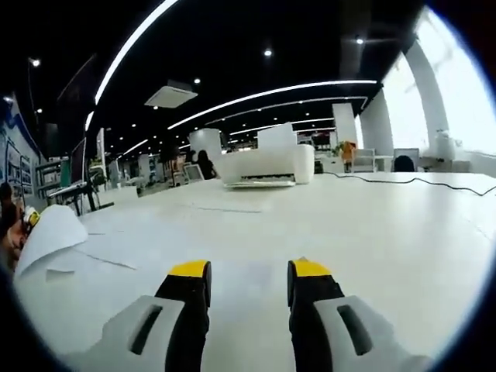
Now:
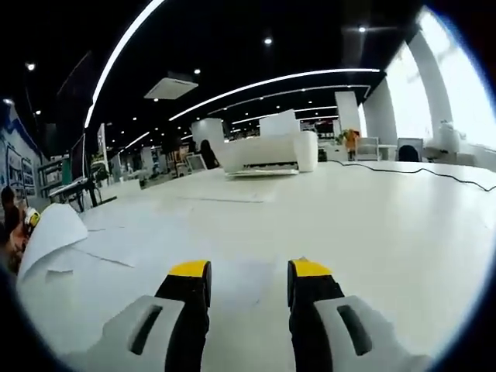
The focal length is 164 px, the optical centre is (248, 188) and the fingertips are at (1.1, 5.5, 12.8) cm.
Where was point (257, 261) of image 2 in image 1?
[256, 265]
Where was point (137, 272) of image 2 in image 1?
[138, 274]
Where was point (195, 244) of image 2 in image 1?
[195, 249]
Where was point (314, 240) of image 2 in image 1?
[309, 246]
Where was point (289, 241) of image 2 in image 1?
[286, 247]
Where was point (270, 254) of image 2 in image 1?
[268, 258]
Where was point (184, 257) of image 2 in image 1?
[184, 259]
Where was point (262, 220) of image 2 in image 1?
[259, 228]
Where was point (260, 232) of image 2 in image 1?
[257, 239]
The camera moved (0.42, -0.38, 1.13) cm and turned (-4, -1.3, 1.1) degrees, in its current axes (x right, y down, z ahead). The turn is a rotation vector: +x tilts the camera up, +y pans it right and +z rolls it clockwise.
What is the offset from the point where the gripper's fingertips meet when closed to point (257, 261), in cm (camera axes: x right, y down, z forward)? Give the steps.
In image 1: (256, 265)
Lens distortion: too large to triangulate
Depth by eye ≈ 15.3 cm
Right of the camera ≈ 1.0 cm
Down from the camera ≈ 7.3 cm
Offset = (right, down, depth) − fingertips = (1.0, 7.3, 15.3) − (1.1, 5.5, 12.8) = (-0.1, 1.8, 2.5) cm
If I closed now, would that point be between the fingertips? no
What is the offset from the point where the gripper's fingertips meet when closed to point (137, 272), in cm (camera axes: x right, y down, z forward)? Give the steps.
In image 1: (138, 274)
Lens distortion: too large to triangulate
Depth by eye ≈ 13.8 cm
Right of the camera ≈ -12.7 cm
Down from the camera ≈ 9.7 cm
Offset = (right, down, depth) − fingertips = (-12.7, 9.7, 13.8) − (1.1, 5.5, 12.8) = (-13.8, 4.2, 1.0) cm
If I closed now, would that point be between the fingertips? no
